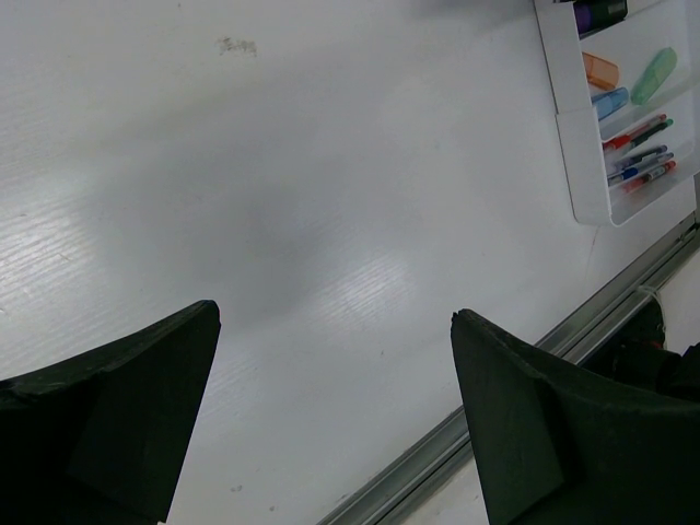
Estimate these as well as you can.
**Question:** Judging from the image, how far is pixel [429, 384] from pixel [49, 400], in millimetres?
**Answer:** 392 mm

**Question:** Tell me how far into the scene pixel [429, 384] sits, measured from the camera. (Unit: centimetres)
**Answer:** 42.6 cm

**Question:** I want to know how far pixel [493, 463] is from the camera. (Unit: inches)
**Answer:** 4.1 in

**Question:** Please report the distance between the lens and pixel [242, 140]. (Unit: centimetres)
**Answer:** 30.8 cm

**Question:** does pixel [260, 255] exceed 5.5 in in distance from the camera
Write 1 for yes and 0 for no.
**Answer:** 1

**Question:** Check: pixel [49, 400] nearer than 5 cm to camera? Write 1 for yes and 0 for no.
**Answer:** 0

